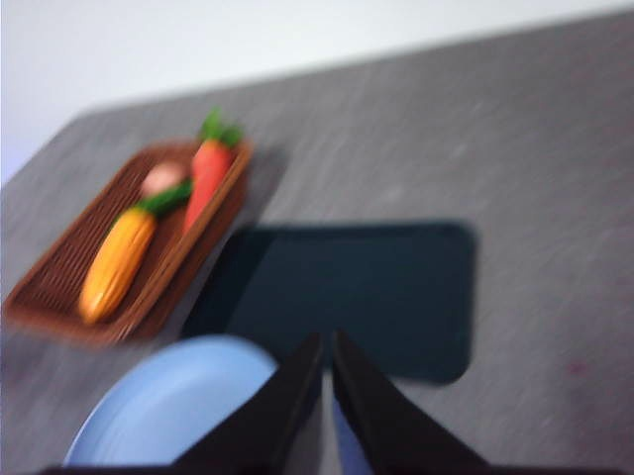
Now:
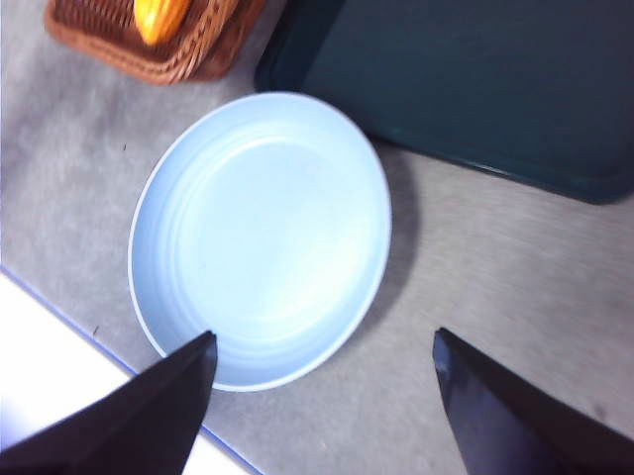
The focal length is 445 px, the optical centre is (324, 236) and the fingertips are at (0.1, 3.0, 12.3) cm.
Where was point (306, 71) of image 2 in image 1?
[228, 318]
